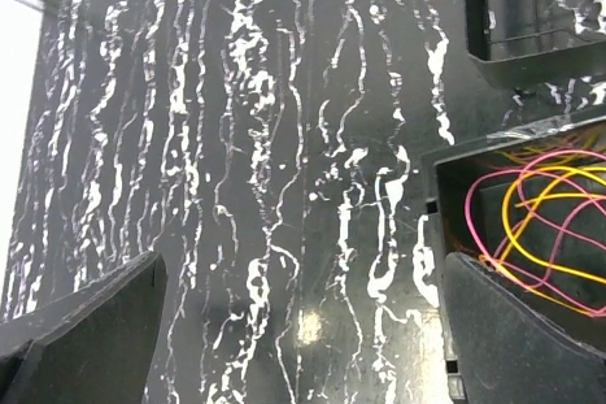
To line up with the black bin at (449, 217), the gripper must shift right.
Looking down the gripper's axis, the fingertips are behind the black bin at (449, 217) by 0.101 meters.
